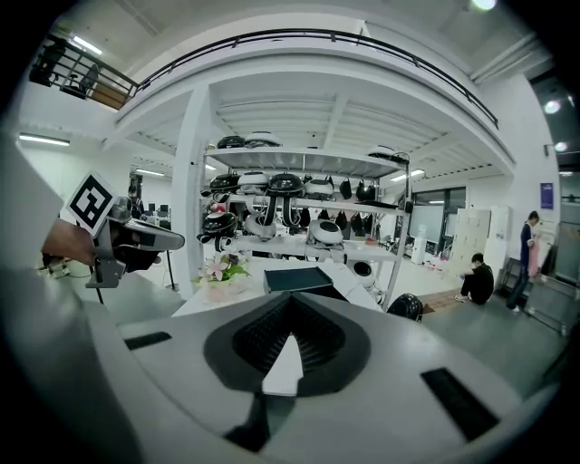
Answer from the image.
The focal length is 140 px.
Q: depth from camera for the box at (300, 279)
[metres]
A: approx. 0.515 metres
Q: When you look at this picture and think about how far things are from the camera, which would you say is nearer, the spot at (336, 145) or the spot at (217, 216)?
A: the spot at (217, 216)
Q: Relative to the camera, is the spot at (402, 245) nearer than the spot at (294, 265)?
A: no
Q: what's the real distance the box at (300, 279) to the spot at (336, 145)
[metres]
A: approx. 3.184 metres
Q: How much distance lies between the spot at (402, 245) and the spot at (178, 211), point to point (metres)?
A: approx. 2.153 metres
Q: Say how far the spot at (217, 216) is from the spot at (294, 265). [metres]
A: approx. 0.966 metres
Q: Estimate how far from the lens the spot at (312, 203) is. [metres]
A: approx. 1.093 metres
